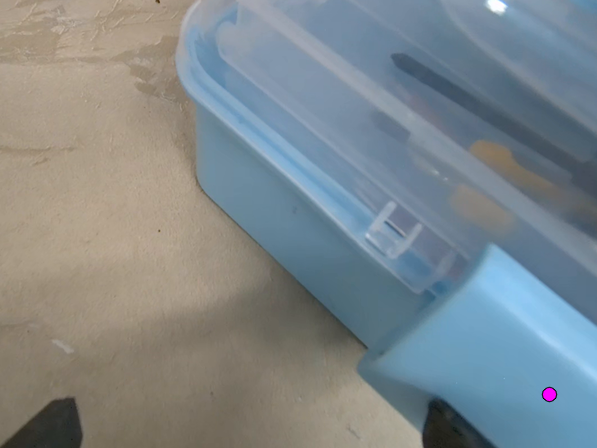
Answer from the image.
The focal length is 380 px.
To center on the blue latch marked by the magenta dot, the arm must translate right.
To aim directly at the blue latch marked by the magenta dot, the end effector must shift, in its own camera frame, up.
